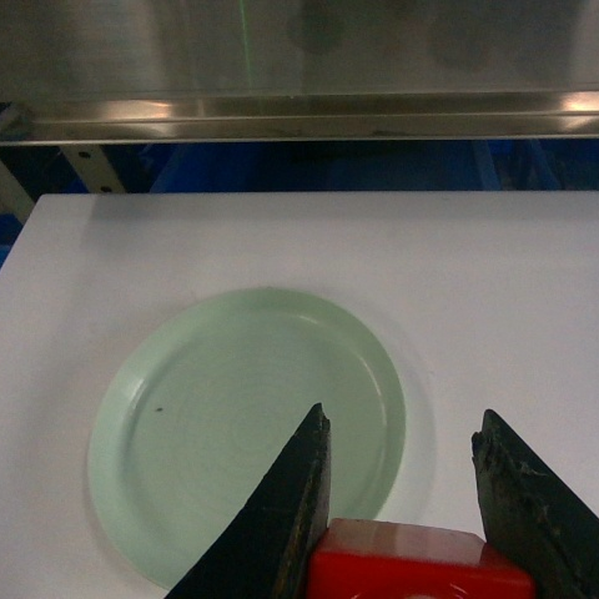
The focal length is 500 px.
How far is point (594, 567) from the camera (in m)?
0.06
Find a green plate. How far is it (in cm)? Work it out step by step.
Pixel: (199, 413)
Opposite edges: (88, 478), (396, 371)
Size in pixels = √((396 − 88)² + (478 − 371)²) = 326 px
Physical size ≈ 18.8 cm
Depth = focal length × physical size ÷ size in pixels = 500 × 18.8 ÷ 326 = 28.8 cm
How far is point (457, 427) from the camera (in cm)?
29.5
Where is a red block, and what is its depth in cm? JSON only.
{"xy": [421, 563], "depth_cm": 6.9}
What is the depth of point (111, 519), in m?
0.27
